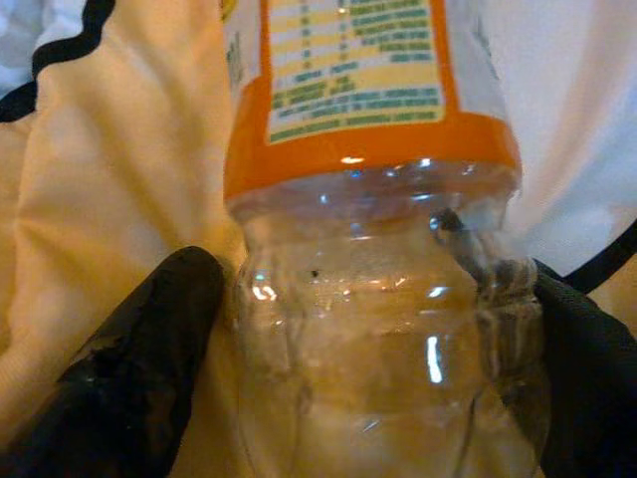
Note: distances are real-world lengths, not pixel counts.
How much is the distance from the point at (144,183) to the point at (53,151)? ~1.5 inches.
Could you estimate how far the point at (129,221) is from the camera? ~4.0 inches.
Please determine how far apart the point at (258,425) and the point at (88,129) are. ~3.9 inches.
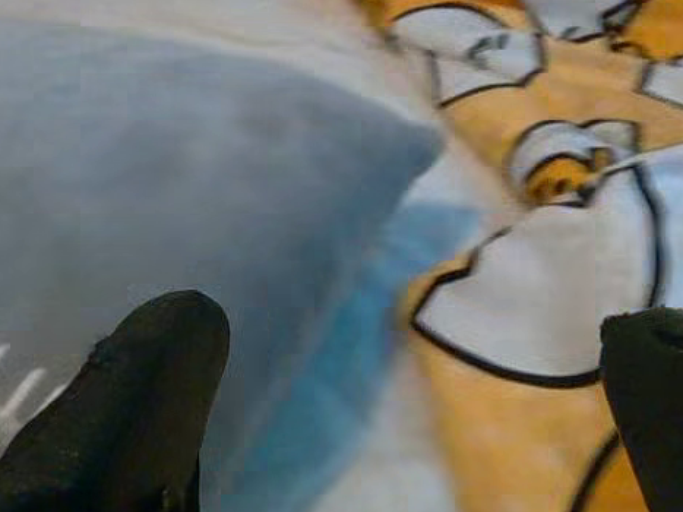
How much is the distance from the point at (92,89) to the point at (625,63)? ~12.8 inches.
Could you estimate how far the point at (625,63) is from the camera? ~15.4 inches.
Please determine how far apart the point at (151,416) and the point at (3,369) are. ~6.2 inches.
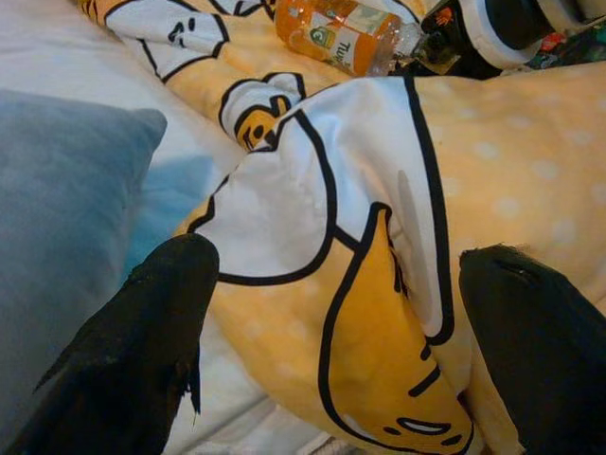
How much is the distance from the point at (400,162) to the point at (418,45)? ~4.9 inches.
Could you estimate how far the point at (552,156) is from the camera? ~7.2 inches.
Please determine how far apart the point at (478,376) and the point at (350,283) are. ~3.5 inches.
